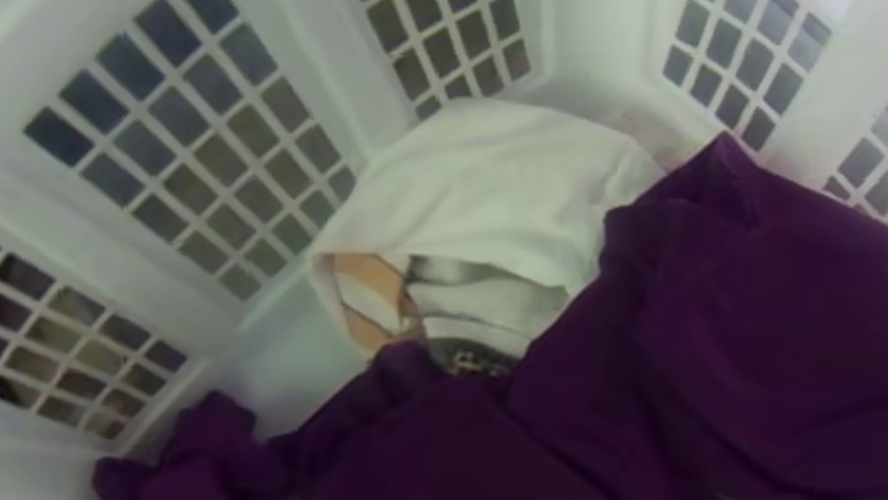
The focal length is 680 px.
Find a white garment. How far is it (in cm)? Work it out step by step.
Pixel: (483, 195)
Endpoints: (360, 352), (578, 115)
Span in the image = sqrt((578 - 360)**2 + (352 - 115)**2) = 322 px
Physical span ~ 18.1 cm
Depth = focal length * physical span / span in the image = 680 * 18.1 / 322 = 38.2 cm
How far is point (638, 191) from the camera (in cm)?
36.0
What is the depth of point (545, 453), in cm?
30.2
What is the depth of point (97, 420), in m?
0.349
